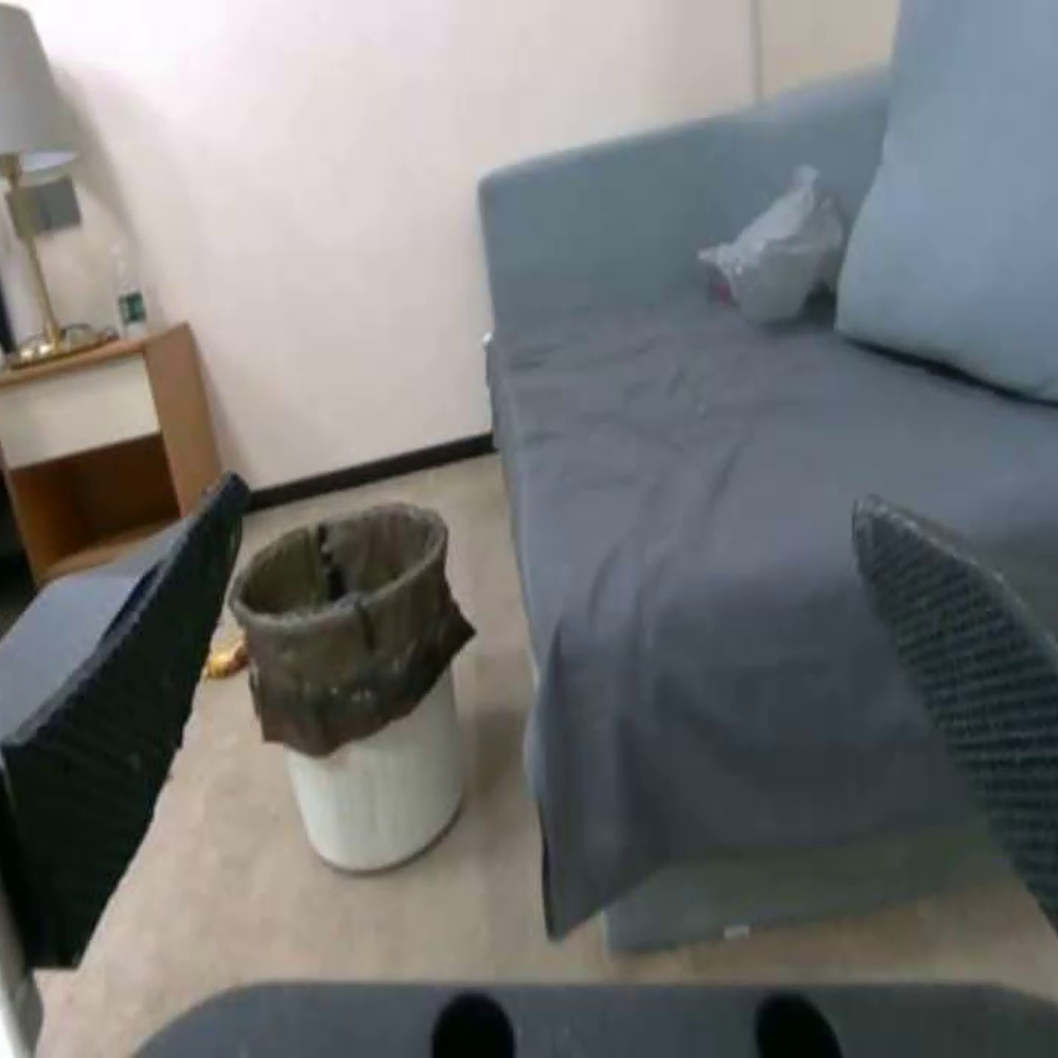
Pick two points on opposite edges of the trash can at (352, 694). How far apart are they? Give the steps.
Real size: about 21.5 cm
Opposite edges: (259, 719), (448, 670)
Apparent size = sqrt((448 - 259)^2 + (719 - 670)^2) = 195 px
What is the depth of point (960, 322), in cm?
78.3
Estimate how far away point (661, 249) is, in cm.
173.4
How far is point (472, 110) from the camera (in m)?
1.786
